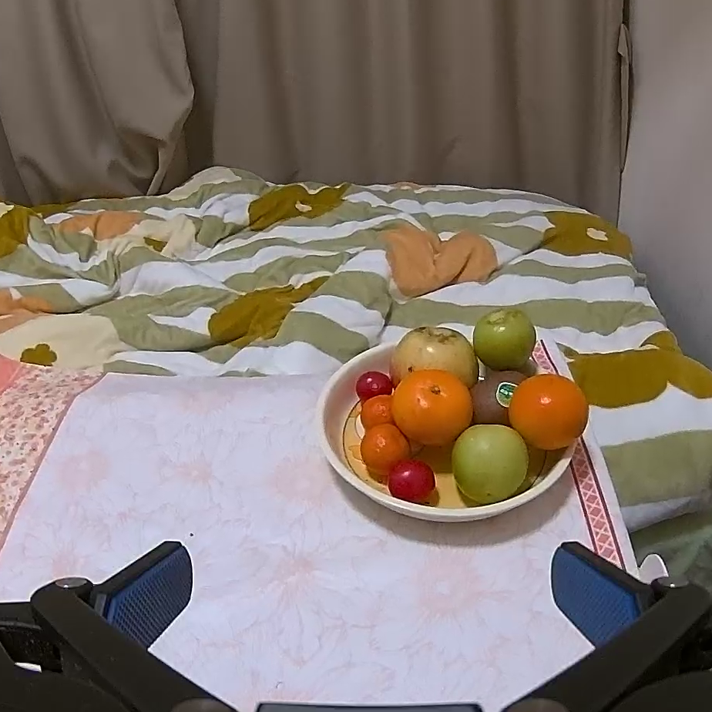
Suppose two grippers wait at opposite side edges of the image. Which one, right or left, has the longer reach to the kiwi?
=> Left
If the image is split into two equal columns numbered 0 and 1 from the left, which holds the kiwi, column 0 or column 1?
=> Column 1
Hooking the green apple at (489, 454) and towing it leftward across the picture would take it which way, toward the centre or away from the centre?
=> Toward the centre
